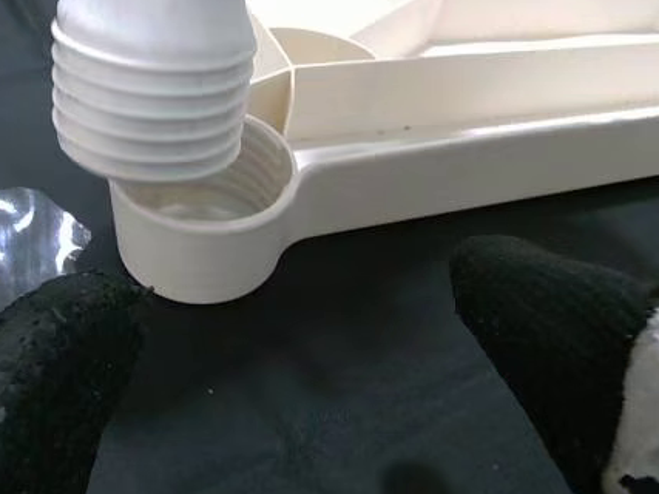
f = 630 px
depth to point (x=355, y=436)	15.9 cm.
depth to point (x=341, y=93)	18.8 cm.
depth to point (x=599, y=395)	7.2 cm.
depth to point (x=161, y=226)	14.9 cm.
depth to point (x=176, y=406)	15.3 cm.
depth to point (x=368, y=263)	20.0 cm.
